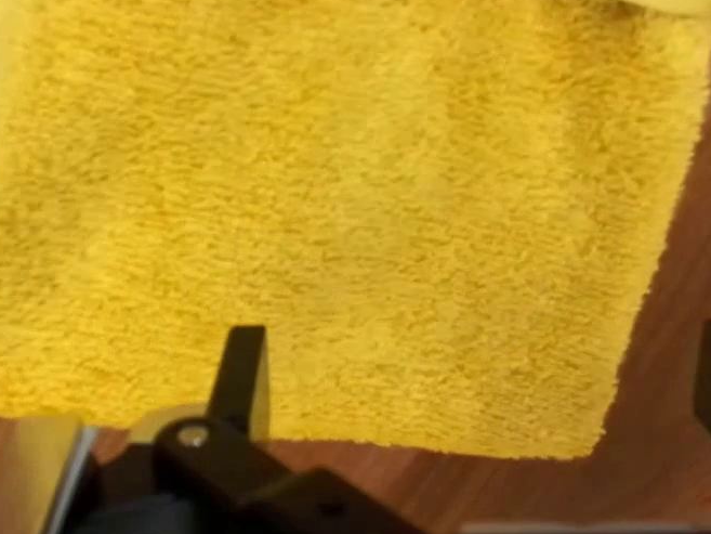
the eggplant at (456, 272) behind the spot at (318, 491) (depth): not found
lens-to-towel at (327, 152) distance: 8 in
